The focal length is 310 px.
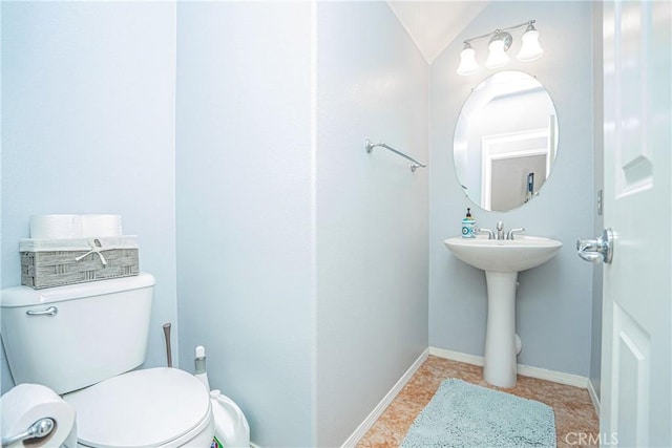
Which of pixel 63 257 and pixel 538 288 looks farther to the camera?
pixel 538 288

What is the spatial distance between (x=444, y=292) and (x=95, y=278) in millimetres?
1903

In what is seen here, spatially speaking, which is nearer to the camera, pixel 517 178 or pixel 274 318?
pixel 274 318

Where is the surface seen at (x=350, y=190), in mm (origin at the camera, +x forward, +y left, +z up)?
(1250, -58, 136)

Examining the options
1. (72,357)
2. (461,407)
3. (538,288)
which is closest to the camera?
(72,357)

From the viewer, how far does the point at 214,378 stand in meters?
1.33

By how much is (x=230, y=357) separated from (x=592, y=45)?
2.38m

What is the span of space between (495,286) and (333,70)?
139cm

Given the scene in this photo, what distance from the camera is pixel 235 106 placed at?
4.08ft

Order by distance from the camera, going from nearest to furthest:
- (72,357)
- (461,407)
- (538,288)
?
(72,357), (461,407), (538,288)

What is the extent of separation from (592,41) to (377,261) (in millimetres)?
1652

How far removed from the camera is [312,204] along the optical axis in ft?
3.49

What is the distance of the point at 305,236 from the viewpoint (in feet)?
3.53

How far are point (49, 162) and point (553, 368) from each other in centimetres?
262

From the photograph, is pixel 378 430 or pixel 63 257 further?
pixel 378 430

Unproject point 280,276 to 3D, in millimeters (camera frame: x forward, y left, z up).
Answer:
(1133, 203, -193)

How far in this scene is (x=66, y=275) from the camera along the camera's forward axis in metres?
1.01

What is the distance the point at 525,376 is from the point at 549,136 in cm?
142

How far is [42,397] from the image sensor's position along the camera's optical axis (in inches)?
24.8

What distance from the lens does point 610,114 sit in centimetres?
63

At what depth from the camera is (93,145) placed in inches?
47.8

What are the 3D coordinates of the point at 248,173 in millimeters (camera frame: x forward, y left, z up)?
(1213, 345, 199)

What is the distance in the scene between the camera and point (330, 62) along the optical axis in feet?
3.69
